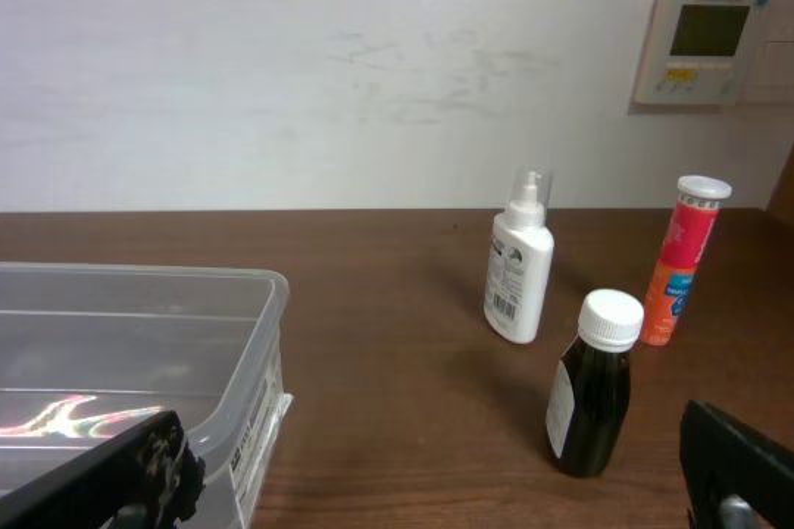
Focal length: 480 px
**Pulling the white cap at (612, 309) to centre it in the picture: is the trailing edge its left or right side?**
right

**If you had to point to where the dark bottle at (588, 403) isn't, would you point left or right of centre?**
left

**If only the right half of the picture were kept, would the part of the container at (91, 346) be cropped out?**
yes

